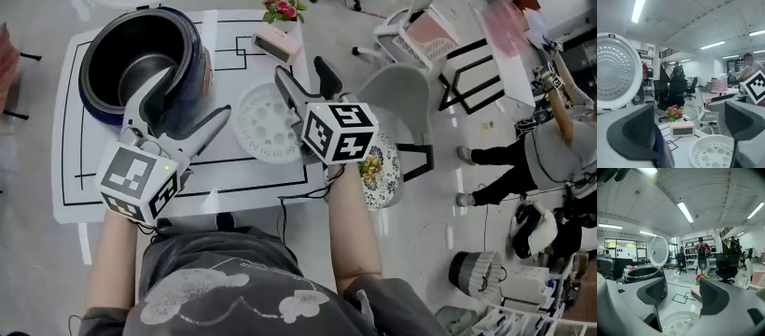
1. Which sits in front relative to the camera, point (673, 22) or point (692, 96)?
In the comparison between point (673, 22) and point (692, 96), the closer to the camera is point (673, 22).
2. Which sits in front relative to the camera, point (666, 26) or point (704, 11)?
In the comparison between point (666, 26) and point (704, 11), the closer to the camera is point (704, 11).
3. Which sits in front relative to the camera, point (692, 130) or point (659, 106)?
In the comparison between point (692, 130) and point (659, 106), the closer to the camera is point (692, 130).
